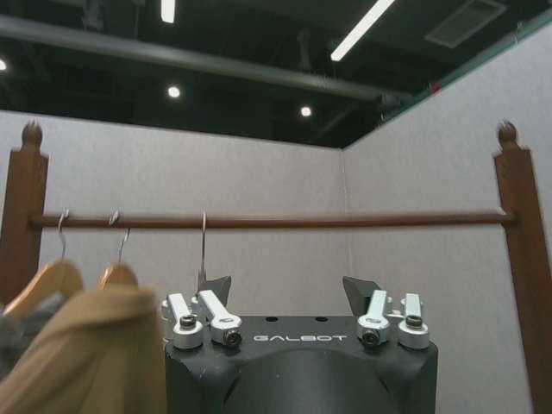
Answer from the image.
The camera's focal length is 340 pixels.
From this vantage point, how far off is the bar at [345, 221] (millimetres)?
491 millimetres or so.

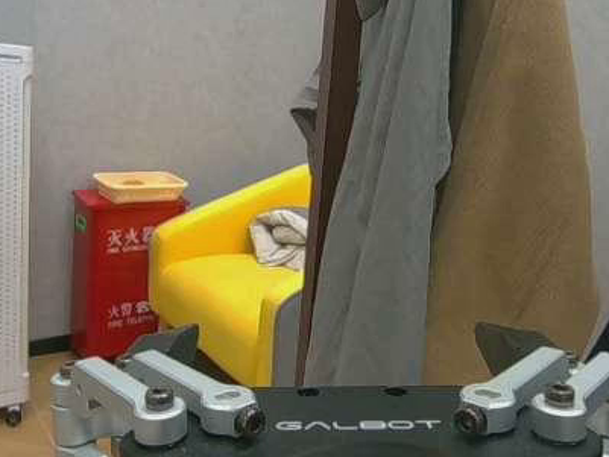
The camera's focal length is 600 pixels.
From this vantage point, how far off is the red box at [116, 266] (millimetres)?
1780 millimetres or so.

